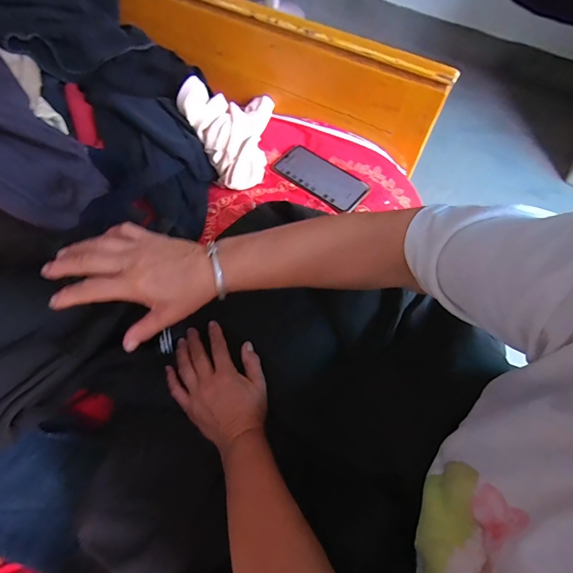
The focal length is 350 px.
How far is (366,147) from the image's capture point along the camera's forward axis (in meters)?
0.616

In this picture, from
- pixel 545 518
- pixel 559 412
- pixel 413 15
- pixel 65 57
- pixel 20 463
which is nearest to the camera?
pixel 545 518

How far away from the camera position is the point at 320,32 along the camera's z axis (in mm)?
530

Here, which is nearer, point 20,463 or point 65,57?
point 20,463

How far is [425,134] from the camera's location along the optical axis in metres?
0.564

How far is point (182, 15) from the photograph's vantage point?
604mm

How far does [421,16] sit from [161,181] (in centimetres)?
193.2

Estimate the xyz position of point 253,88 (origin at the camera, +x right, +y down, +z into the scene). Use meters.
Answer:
(-0.060, -0.365, 0.654)

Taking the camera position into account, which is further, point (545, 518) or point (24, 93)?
point (24, 93)

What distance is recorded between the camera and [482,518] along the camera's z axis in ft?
0.815

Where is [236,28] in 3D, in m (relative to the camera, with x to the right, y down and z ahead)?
(-0.083, -0.423, 0.581)

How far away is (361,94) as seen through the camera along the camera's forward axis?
1.855 feet

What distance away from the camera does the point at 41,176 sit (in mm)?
495

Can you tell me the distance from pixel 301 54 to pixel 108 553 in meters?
0.672

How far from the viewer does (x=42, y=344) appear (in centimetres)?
34.3

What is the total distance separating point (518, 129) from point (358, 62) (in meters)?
1.244

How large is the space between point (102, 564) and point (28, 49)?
692 mm

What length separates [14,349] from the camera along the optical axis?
330 millimetres

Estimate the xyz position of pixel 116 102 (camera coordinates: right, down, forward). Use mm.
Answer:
(-275, -298, 575)

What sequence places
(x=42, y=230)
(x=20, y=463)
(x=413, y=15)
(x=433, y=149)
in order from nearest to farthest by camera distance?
(x=20, y=463)
(x=42, y=230)
(x=433, y=149)
(x=413, y=15)

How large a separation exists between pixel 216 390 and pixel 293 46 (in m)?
0.529

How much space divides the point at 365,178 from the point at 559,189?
1.267 metres

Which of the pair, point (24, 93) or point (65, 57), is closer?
point (24, 93)
